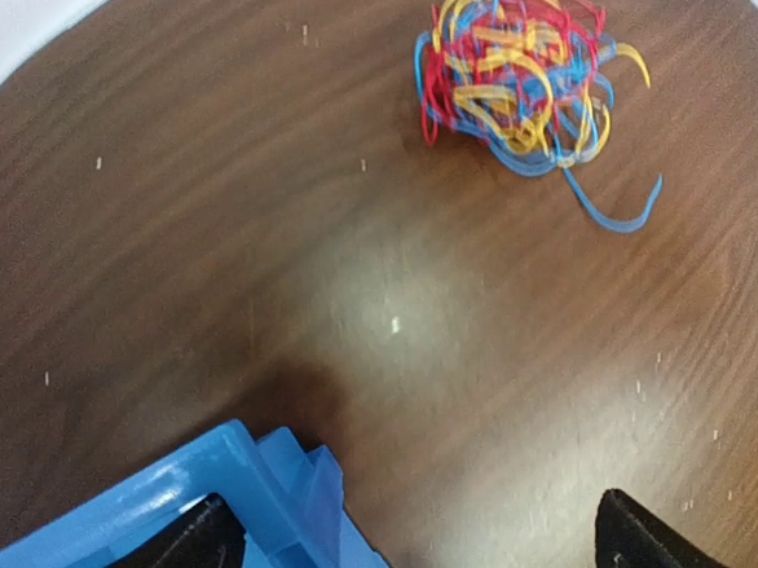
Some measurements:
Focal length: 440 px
left or right from the gripper to the blue bin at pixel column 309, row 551	left
depth of the blue bin (m)	0.09
